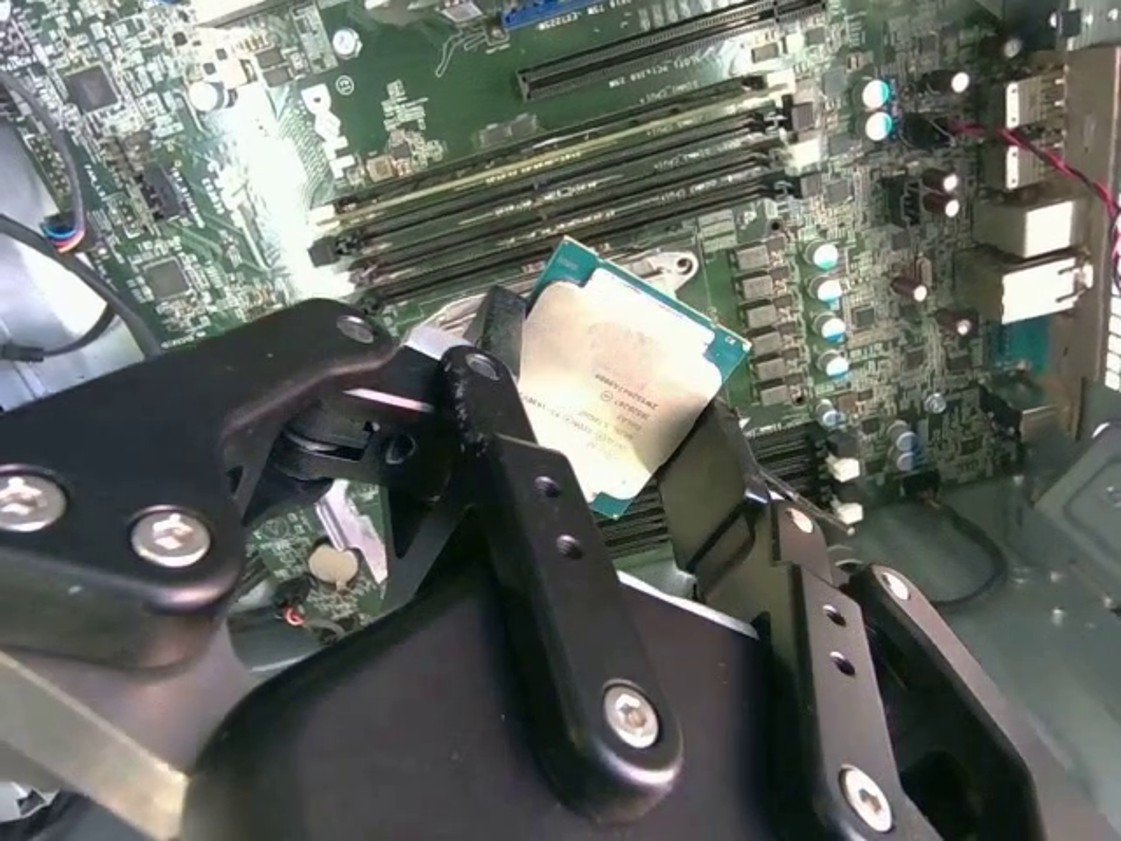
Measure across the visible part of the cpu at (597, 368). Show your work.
Real size ≈ 4.3 cm
Endpoints: (525, 313), (683, 435)
Apparent size = √((683 − 525)² + (435 − 313)²) = 200 px
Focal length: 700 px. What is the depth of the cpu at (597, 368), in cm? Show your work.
Depth = focal length × real size ÷ apparent size = 700 × 4.3 ÷ 200 = 15.1 cm
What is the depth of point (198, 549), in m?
0.06
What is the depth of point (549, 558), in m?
0.07
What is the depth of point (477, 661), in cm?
6.9
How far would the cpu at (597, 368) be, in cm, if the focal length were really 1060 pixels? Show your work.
Depth = focal length × real size ÷ apparent size = 1060 × 4.3 ÷ 200 = 22.8 cm
